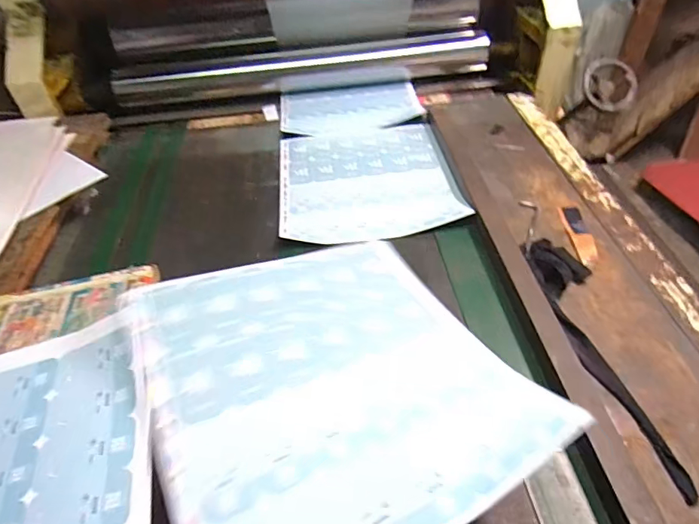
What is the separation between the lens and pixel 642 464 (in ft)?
1.802

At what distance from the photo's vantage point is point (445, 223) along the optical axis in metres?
0.854

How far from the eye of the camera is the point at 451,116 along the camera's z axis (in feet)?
3.821

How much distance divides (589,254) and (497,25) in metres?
0.949

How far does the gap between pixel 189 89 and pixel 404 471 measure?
47.16 inches

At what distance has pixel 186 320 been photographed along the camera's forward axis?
55.6 cm

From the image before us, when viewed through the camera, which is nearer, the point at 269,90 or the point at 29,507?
the point at 29,507

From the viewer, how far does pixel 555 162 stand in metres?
1.004

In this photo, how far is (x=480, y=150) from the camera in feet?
3.435

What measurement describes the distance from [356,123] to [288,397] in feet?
2.756

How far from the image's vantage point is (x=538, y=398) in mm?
469

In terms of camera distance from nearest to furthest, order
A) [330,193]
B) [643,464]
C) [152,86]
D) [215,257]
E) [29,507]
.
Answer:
[29,507], [643,464], [215,257], [330,193], [152,86]

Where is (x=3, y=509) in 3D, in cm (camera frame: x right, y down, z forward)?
(-31.7, 22.7, 43.3)

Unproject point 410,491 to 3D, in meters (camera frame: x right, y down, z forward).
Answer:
(0.054, 0.204, 0.419)

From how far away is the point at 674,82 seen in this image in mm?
2224

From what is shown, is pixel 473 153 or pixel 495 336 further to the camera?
pixel 473 153

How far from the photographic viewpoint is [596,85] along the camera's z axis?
1.151m

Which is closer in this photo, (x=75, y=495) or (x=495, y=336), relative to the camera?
(x=75, y=495)

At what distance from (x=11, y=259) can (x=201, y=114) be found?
2.223ft

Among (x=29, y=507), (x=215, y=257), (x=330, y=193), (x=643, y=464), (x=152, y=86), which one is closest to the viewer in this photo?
(x=29, y=507)

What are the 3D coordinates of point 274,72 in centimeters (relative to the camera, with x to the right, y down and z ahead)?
(-21.0, -53.0, 132.1)

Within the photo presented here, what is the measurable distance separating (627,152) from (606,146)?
0.388 feet

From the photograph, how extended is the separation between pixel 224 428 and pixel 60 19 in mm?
1200
